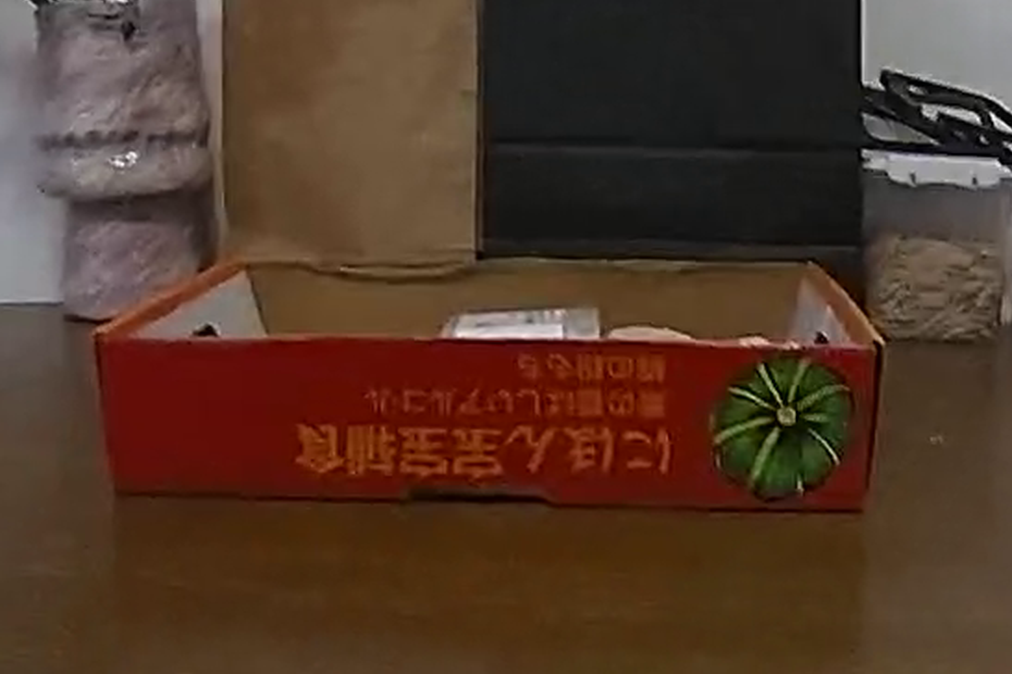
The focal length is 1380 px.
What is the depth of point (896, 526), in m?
0.535
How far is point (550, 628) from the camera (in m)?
0.450
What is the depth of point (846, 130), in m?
0.854
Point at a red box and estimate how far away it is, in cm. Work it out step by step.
Pixel: (258, 376)
Edges: (98, 371), (877, 388)
Apparent size = sqrt((877 - 98)**2 + (388 - 371)**2) = 779 px
True size ~ 32.1 cm
Distance from the camera = focal length * true size / apparent size = 1380 * 32.1 / 779 = 56.9 cm
